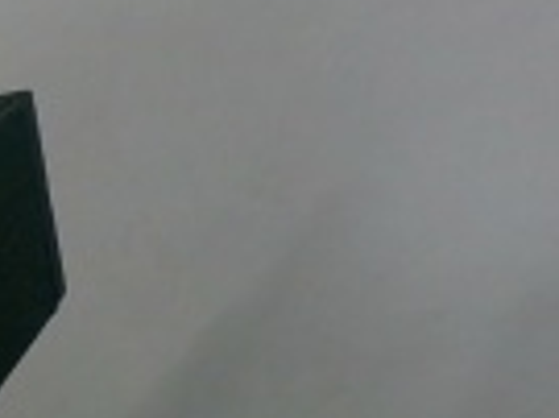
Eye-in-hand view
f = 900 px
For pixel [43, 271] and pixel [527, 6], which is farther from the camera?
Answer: Pixel [527, 6].
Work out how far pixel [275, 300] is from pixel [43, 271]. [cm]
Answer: Roughly 5.2 centimetres.
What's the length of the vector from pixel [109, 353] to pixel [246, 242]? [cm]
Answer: Roughly 2.4 centimetres.
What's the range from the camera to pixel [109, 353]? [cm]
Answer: Roughly 13.4 centimetres.
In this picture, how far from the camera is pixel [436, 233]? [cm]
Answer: Roughly 13.4 centimetres.
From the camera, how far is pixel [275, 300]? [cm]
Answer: Roughly 13.4 centimetres.
